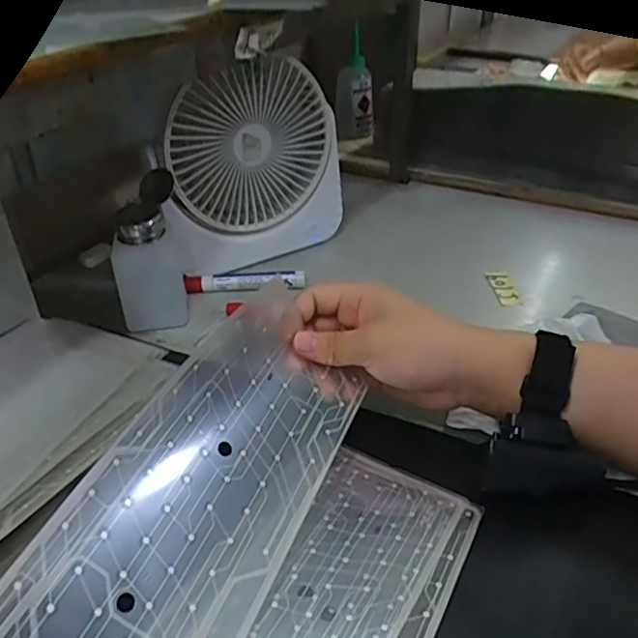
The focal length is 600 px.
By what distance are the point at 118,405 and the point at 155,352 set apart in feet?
0.239

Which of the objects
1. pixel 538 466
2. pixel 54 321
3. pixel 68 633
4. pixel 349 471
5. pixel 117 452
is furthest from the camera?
pixel 54 321

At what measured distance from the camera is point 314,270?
650 mm

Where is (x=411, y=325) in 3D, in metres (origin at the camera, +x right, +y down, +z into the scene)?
(0.058, 0.004, 0.377)

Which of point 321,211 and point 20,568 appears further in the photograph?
point 321,211

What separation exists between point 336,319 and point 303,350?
0.113 ft

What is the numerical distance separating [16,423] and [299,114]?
374 millimetres

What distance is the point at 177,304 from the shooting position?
53.9 centimetres

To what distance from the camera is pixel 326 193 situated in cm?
62.1

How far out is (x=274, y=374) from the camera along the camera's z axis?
0.391 m

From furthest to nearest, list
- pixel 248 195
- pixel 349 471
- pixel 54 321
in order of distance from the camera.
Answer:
pixel 248 195 > pixel 54 321 > pixel 349 471

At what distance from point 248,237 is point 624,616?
0.435m

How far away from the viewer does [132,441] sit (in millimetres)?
316

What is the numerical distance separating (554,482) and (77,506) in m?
0.261

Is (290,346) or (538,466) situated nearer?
(538,466)

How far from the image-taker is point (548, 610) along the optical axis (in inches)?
12.48

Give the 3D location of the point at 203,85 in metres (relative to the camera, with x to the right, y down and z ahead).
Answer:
(-0.095, -0.193, 0.499)

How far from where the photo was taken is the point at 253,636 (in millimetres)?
307

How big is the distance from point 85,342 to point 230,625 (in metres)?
0.248

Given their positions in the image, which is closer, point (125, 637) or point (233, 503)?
point (125, 637)

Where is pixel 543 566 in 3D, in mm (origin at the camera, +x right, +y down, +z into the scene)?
(125, 138, 336)

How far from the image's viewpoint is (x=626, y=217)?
710 mm

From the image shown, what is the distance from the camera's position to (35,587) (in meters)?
0.270
